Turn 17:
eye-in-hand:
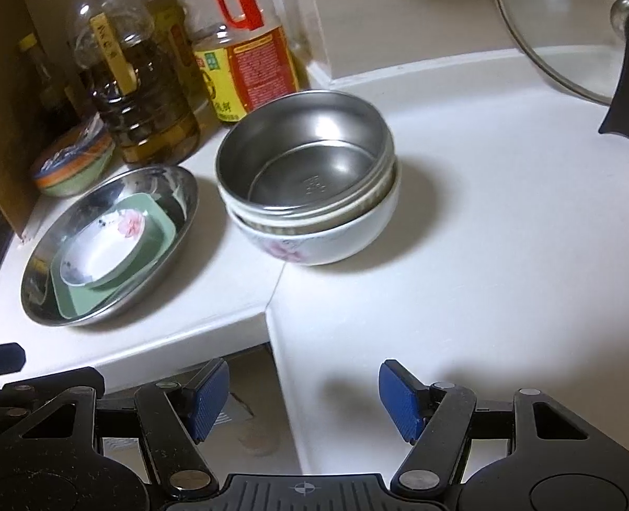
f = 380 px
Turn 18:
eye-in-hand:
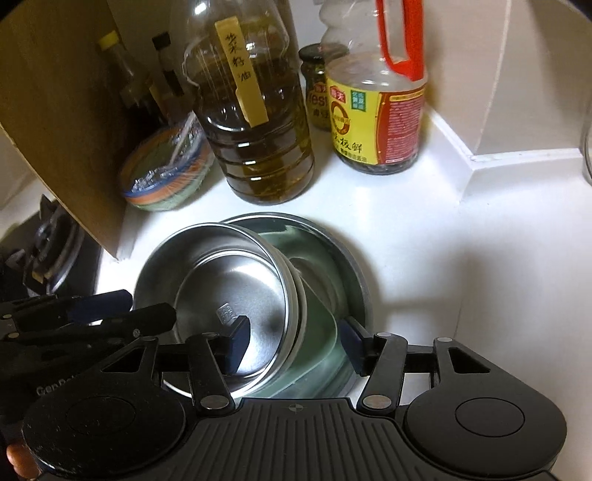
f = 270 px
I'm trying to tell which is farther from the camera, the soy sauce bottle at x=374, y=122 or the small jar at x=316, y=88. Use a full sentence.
Of the soy sauce bottle at x=374, y=122 and the small jar at x=316, y=88, the more distant from the viewpoint is the small jar.
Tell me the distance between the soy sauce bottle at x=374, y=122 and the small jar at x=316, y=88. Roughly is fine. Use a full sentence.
A straight line from the soy sauce bottle at x=374, y=122 to the small jar at x=316, y=88 would be 12 cm long.
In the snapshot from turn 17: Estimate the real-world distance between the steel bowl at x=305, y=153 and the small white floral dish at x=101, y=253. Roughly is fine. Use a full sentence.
A string stretched from the steel bowl at x=305, y=153 to the small white floral dish at x=101, y=253 would measure 23 cm.
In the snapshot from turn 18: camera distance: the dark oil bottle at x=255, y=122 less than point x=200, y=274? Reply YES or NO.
NO
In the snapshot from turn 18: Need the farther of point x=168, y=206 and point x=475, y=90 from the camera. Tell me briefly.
For point x=168, y=206 versus point x=475, y=90, the deeper object is point x=168, y=206.
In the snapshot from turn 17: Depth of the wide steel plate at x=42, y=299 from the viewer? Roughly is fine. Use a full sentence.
Along the camera's viewing axis, the wide steel plate at x=42, y=299 is 31 cm out.
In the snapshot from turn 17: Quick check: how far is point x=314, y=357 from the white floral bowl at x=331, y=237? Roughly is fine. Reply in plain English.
Straight-line distance, point x=314, y=357 to the white floral bowl at x=331, y=237: 8 cm.
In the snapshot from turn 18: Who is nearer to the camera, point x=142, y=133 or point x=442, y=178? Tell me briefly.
Depth-wise, of point x=142, y=133 and point x=442, y=178, the nearer is point x=442, y=178.
